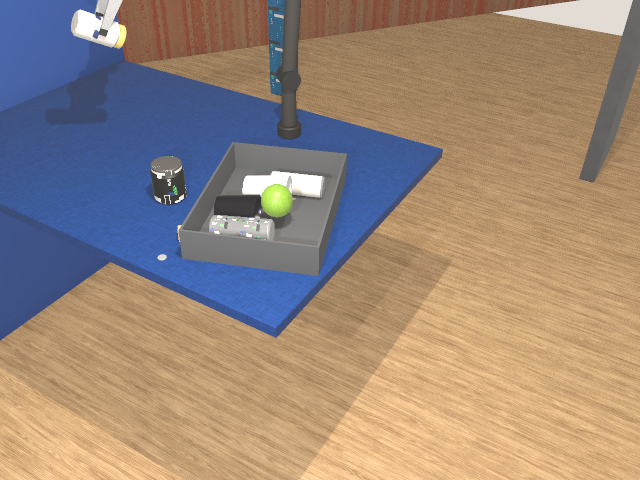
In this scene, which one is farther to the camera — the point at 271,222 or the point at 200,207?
the point at 200,207

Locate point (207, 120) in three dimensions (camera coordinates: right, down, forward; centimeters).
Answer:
(-33.8, -35.9, 191.3)

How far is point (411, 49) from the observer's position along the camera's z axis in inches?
180.55

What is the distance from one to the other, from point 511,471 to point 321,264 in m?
0.954

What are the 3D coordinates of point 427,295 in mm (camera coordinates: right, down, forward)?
(414, 213, 2447)

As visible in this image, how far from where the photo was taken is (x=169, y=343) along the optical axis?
222.2cm

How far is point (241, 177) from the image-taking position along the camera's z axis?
1646mm

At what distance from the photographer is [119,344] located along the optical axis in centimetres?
221.4

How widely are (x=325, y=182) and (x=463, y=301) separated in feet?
3.365

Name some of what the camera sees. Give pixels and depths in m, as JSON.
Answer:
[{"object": "jar", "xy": [92, 29], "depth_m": 1.467}]

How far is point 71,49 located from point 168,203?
89.3cm

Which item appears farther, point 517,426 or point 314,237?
point 517,426

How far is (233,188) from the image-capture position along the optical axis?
160.3 centimetres

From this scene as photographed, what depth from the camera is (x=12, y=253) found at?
7.041 ft

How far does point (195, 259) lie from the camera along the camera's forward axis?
4.500ft

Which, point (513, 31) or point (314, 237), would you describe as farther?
point (513, 31)

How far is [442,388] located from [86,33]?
1.478 m

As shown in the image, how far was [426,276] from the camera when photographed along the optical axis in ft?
8.327
